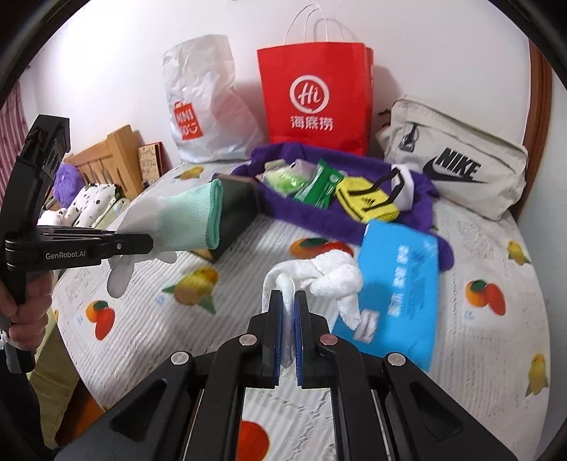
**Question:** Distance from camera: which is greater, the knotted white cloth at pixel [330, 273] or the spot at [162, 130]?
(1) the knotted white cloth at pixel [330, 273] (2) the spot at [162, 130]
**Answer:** 2

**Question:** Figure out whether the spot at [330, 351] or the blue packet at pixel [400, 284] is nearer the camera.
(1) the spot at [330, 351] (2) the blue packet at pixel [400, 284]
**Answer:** 1

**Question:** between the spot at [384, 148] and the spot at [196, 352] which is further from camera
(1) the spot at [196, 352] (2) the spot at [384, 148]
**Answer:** 2

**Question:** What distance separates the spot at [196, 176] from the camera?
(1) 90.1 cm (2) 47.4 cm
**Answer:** 2

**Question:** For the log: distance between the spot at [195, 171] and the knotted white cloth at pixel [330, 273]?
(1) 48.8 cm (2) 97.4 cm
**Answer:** 1

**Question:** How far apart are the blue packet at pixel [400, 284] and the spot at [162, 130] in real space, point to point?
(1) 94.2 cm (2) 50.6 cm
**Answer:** 1

